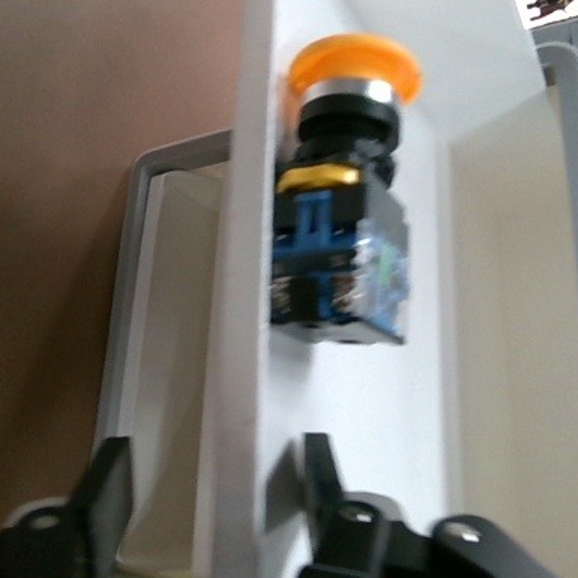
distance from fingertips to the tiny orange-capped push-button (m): 0.13
